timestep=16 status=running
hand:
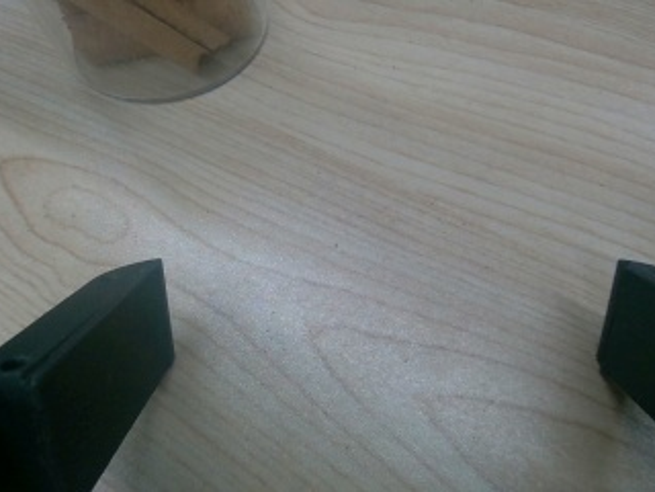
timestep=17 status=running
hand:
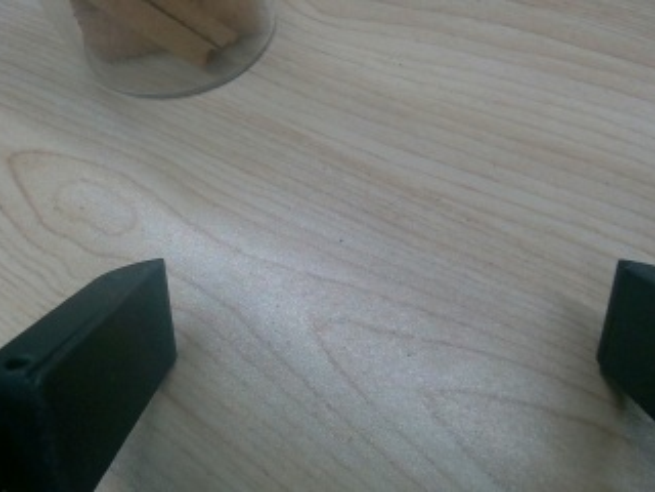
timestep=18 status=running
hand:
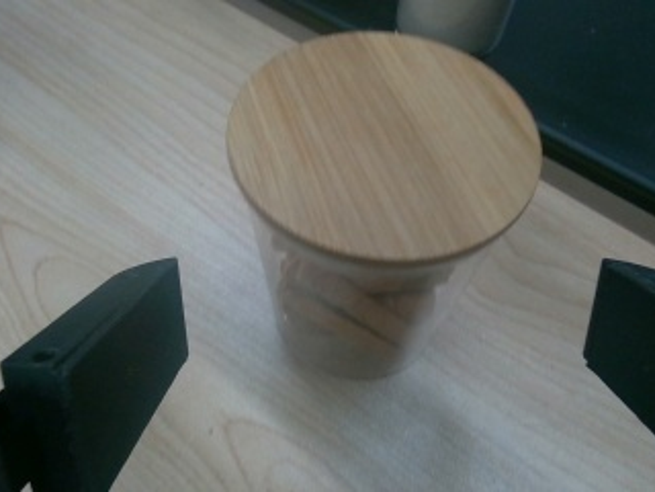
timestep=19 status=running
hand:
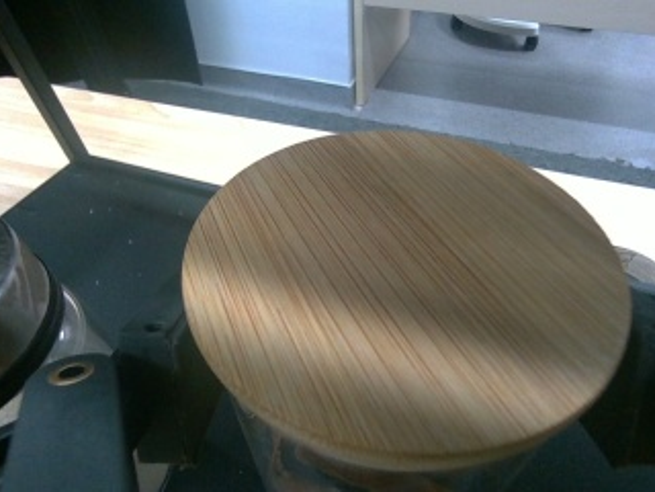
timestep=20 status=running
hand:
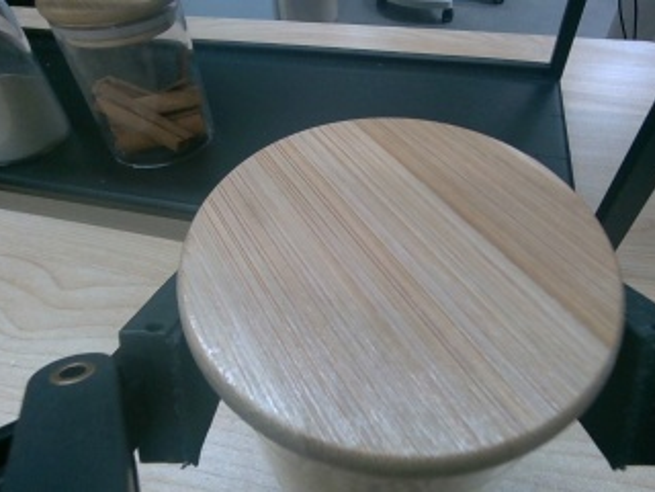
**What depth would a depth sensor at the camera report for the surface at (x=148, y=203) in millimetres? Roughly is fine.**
I'd estimate 228 millimetres.

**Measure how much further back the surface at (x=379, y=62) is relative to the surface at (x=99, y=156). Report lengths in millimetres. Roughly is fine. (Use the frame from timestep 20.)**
About 63 millimetres.

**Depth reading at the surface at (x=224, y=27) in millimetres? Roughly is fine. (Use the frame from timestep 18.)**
I'd say 285 millimetres.

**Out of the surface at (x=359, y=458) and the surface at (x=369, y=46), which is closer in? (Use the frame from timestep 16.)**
The surface at (x=359, y=458) is closer to the camera.

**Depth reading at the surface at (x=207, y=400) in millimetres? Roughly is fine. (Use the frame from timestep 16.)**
111 millimetres.

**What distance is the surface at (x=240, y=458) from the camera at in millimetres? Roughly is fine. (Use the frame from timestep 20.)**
About 154 millimetres.

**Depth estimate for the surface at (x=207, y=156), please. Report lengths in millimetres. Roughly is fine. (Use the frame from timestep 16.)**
I'd estimate 146 millimetres.

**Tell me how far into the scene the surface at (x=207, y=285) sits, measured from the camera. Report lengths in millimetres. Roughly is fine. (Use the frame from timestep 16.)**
Around 125 millimetres.

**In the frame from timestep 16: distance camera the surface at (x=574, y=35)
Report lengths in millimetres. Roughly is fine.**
Maybe 163 millimetres.

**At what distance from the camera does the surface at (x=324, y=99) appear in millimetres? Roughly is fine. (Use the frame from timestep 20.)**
296 millimetres.

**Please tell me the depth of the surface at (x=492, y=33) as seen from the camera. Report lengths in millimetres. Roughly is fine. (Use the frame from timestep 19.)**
Its depth is about 1840 millimetres.

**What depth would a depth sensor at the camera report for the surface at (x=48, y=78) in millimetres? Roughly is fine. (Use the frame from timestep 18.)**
I'd say 266 millimetres.

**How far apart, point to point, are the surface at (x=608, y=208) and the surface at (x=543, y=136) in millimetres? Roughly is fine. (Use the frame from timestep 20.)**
approx 121 millimetres

